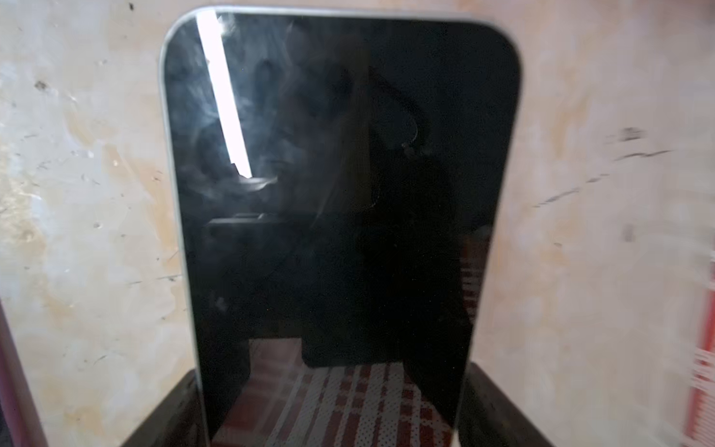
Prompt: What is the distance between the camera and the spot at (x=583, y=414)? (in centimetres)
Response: ~32.9 cm

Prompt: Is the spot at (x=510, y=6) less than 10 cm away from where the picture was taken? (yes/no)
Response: no

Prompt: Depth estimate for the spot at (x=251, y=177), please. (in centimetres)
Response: ~6.9 cm

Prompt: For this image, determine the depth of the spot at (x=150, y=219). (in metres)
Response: ~0.142 m

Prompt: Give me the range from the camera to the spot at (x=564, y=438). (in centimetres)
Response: ~32.5 cm

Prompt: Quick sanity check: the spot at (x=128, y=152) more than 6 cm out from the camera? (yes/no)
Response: yes

